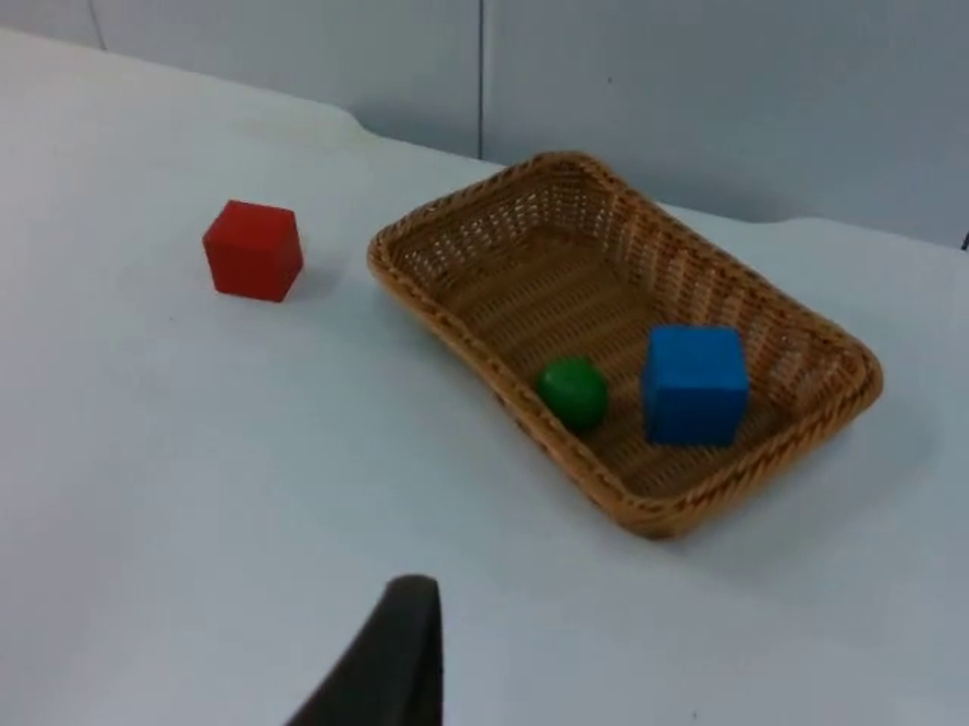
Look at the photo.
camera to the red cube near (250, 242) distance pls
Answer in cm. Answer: 62.5 cm.
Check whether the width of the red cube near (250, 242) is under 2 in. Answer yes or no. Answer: No
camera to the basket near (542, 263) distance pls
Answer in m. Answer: The camera is 0.663 m from the basket near (542, 263).
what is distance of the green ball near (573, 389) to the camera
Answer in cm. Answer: 53.1 cm or so.
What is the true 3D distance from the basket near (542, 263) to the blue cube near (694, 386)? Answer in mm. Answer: Best guess: 194 mm.
